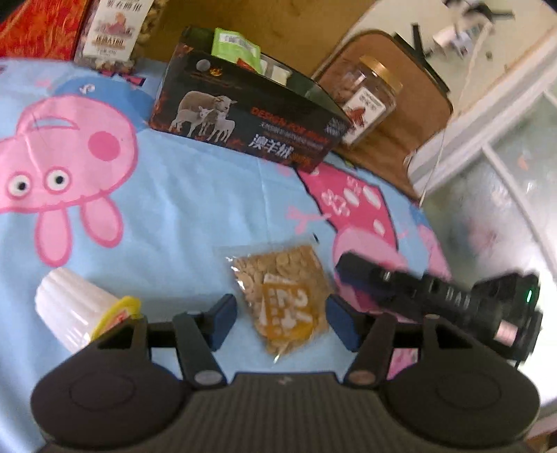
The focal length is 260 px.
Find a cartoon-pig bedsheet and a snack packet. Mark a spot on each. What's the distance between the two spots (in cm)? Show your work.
Cartoon-pig bedsheet: at (167, 209), depth ≈ 16.6 cm
Snack packet: at (282, 300), depth ≈ 17.5 cm
Gap in the image plane ≈ 10.1 cm
Depth gap = 17.5 - 16.6 = 0.9 cm
Straight-line distance = sqrt(gap in the image plane^2 + depth gap^2) = sqrt(10.1^2 + 0.9^2) = 10.1 cm
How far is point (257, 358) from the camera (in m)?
0.149
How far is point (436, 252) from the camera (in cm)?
46.9
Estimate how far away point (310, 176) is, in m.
0.308
